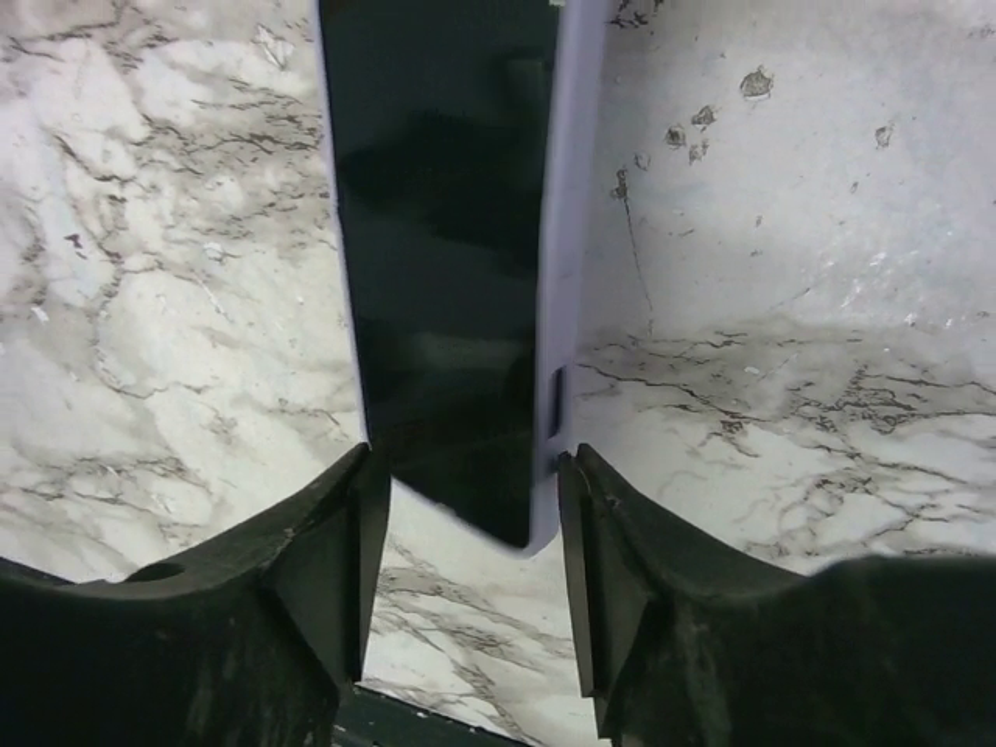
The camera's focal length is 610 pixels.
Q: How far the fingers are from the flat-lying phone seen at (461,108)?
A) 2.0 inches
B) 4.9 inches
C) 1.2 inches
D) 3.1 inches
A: D
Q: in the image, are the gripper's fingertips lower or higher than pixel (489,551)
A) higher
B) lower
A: A
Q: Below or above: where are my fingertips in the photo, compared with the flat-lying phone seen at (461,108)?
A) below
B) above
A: A
